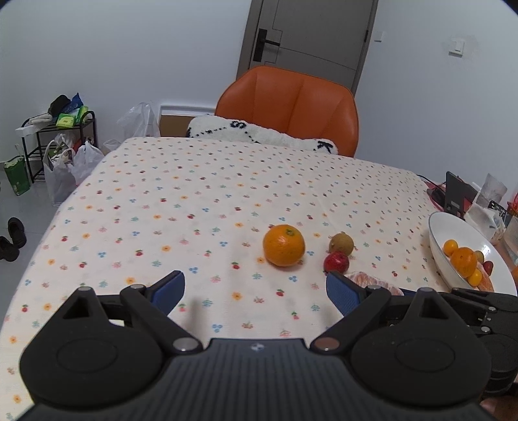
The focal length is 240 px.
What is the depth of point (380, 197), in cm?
38.0
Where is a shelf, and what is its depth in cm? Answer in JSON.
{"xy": [62, 128], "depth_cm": 111.6}
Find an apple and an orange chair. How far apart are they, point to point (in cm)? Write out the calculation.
Apple: pixel (336, 262), depth ~ 21.4 cm
Orange chair: pixel (291, 107), depth ~ 76.0 cm
Difference across the image ~ 41.7 cm
Depth difference = 76.0 - 21.4 = 54.6 cm
Distance = sqrt(difference across the image**2 + depth difference**2) = sqrt(41.7**2 + 54.6**2) = 68.7 cm
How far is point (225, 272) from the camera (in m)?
0.20
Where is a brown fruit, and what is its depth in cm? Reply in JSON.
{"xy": [341, 244], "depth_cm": 22.9}
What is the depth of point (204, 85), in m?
1.41
